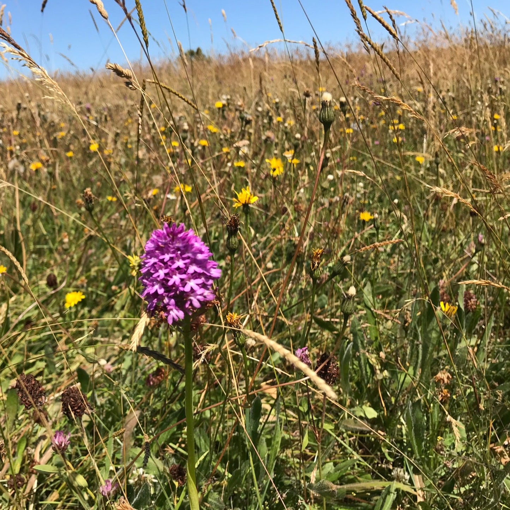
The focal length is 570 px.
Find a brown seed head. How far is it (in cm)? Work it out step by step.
Position in the image: (30, 391)
Endpoints: (20, 375), (39, 407)
Apparent size = √((39 − 20)² + (407 − 375)²) = 37 px
Physical size ≈ 2.5 cm
Distance from the camera = focal length × physical size / apparent size = 570 × 2.5 / 37 = 38.5 cm
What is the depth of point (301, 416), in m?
0.460
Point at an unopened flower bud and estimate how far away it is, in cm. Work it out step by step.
Position in the image: (232, 233)
Endpoints: (231, 254), (233, 214)
Apparent size = √((233 − 231)² + (254 − 214)²) = 40 px
Physical size ≈ 2.7 cm
Distance from the camera = focal length × physical size / apparent size = 570 × 2.7 / 40 = 38.5 cm
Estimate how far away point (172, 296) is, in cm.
29.9
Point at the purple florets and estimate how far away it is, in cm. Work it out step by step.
Position in the image: (176, 272)
Endpoints: (174, 223), (177, 320)
Apparent size = √((177 − 174)² + (320 − 223)²) = 97 px
Physical size ≈ 5.1 cm
Distance from the camera = focal length × physical size / apparent size = 570 × 5.1 / 97 = 30.0 cm
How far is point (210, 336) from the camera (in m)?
0.496
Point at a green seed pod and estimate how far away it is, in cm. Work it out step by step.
Position in the image: (326, 111)
Endpoints: (326, 92), (326, 129)
Apparent size = 129 − 92 = 37 px
Physical size ≈ 2.3 cm
Distance from the camera = focal length × physical size / apparent size = 570 × 2.3 / 37 = 35.4 cm
